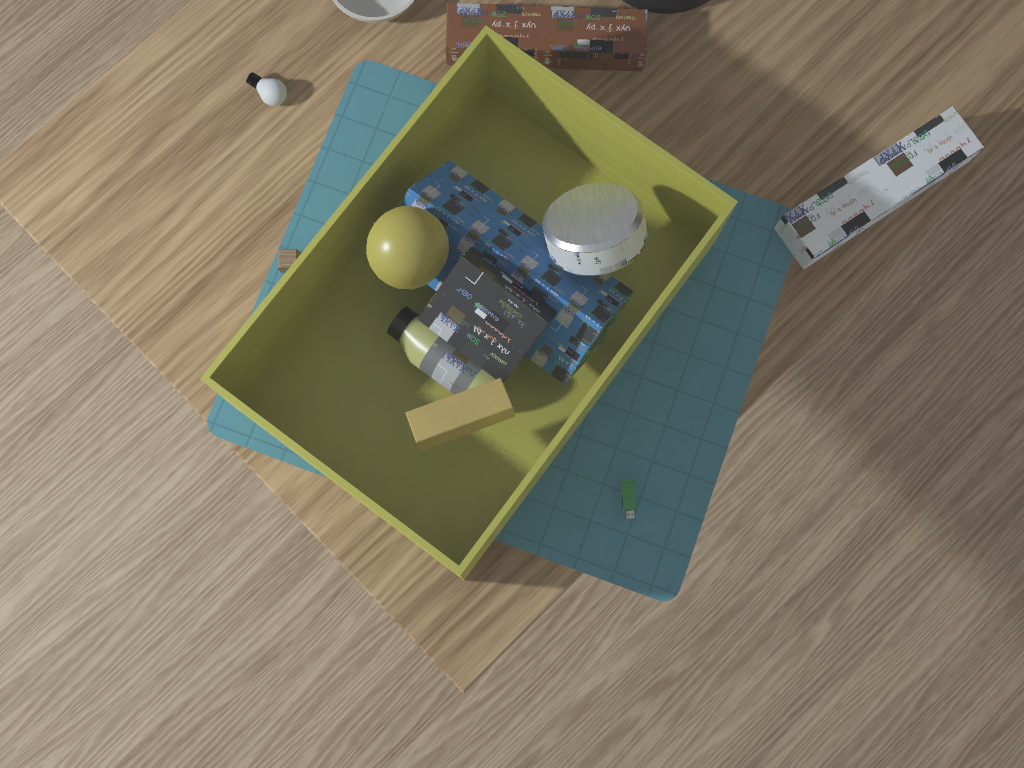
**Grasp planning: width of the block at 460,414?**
Roughly 3.3 centimetres.

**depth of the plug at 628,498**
Somewhere near 109.3 centimetres.

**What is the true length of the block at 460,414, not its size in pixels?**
8.2 centimetres or so.

